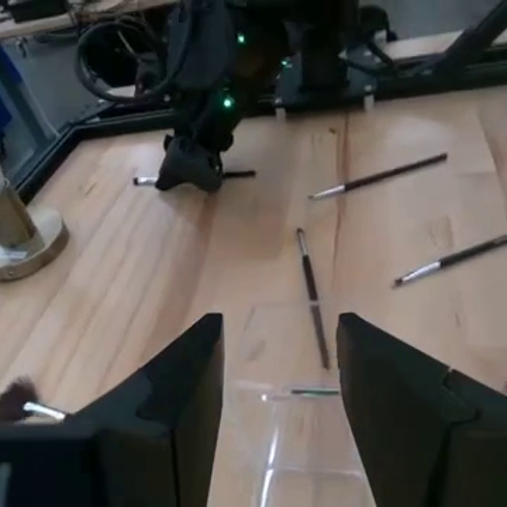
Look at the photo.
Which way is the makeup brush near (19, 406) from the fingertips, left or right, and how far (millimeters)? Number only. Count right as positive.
-176

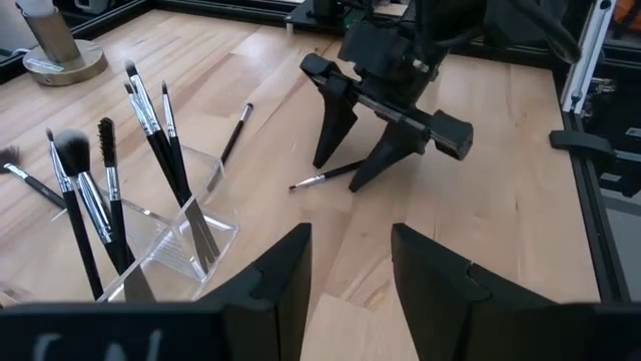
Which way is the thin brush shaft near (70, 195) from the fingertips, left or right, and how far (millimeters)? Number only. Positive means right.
-162

